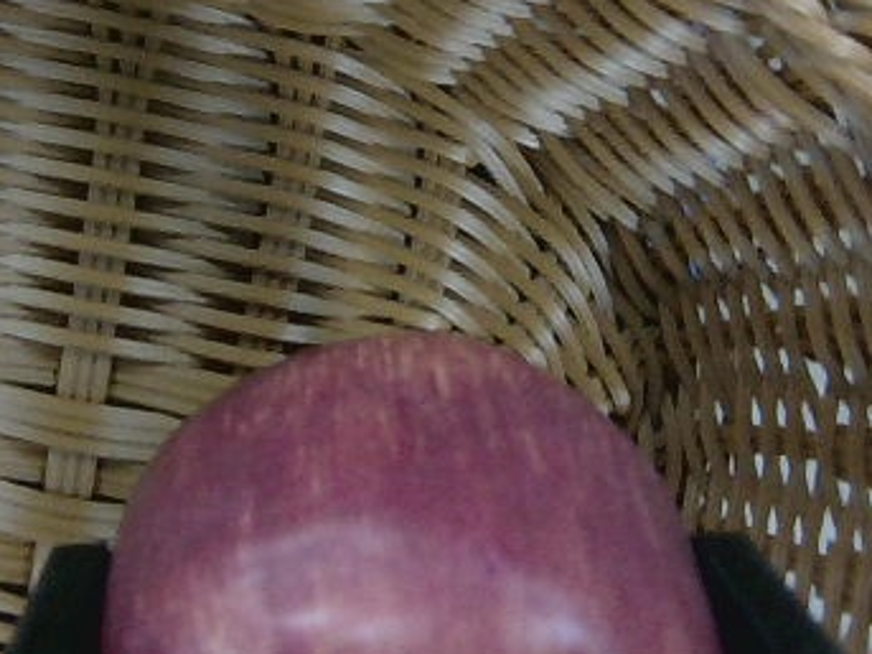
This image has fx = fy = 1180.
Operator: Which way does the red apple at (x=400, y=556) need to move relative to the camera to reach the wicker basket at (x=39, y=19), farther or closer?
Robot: farther
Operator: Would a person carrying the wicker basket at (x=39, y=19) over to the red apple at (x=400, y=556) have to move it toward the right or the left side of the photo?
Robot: right
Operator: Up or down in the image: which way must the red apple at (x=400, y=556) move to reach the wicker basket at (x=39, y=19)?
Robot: up
